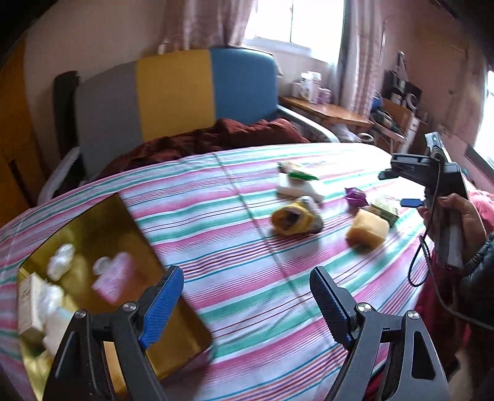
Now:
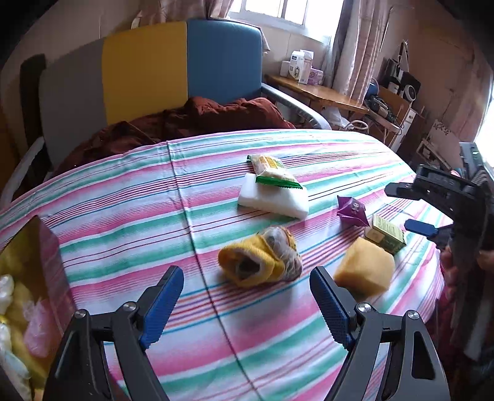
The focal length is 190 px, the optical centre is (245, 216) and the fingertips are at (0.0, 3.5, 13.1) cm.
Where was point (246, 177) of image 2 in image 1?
[280, 175]
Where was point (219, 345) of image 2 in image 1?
[274, 272]
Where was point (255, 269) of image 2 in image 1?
[295, 219]
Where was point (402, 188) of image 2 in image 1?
[387, 172]
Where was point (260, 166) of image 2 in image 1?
[289, 167]
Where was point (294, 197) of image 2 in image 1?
[314, 186]
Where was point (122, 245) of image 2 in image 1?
[196, 216]
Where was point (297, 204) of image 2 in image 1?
[317, 191]
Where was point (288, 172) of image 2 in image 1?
[309, 171]
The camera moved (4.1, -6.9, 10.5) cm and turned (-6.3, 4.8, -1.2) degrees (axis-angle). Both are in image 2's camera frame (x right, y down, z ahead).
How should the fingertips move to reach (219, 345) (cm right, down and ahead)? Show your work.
In image 1: (274, 272)
Lens distortion: too large to triangulate
Depth ~ 14.0 cm
Right of the camera ~ -2.4 cm
Down from the camera ~ 11.5 cm
Offset = (right, down, depth) - fingertips = (-2.4, 11.5, 14.0) - (0.0, 3.5, 13.1) = (-2.4, 8.0, 0.9) cm
Between the fingers? no
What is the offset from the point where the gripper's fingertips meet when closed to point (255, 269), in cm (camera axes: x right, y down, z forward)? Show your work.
In image 1: (295, 219)
Lens distortion: small
Without the rotation = (295, 219) rotated by (6.3, -4.8, 1.2) degrees = (279, 199)
Parallax in y = 199 - 269 = -70 px
Pixels from centre = 199 - 216 = -17 px
Depth = (focal length * move down - pixels from centre * move ahead) / parallax = (190 * (-6.9) - (-17) * 10.5) / (-70) = (-1311 - (-178.5)) / (-70) = -1132.5 / (-70) = 16.2 cm
Right of the camera = (x - centre x) * depth / focal length = (255 - 245) * 16.2 / 190 = 0.9 cm
Down from the camera = (y - centre y) * depth / focal length = (269 - 216) * 16.2 / 190 = 4.5 cm
Offset = (right, down, depth) - fingertips = (0.9, 4.5, 16.2) - (0.0, 3.5, 13.1) = (0.9, 1.0, 3.1) cm
Between the fingers? no
